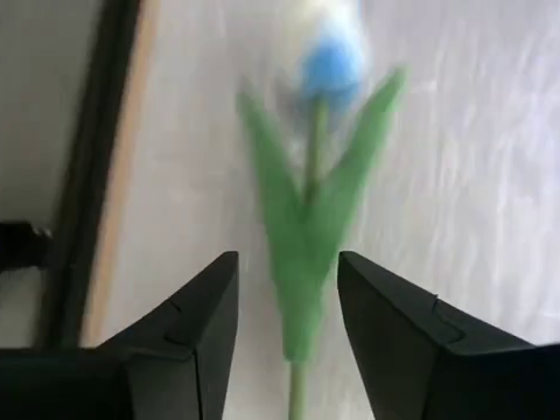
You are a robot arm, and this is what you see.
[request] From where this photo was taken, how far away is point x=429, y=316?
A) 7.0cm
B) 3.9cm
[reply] A
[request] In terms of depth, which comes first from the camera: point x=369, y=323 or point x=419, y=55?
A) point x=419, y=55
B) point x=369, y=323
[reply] B
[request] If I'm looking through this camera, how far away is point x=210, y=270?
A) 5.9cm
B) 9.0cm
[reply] B
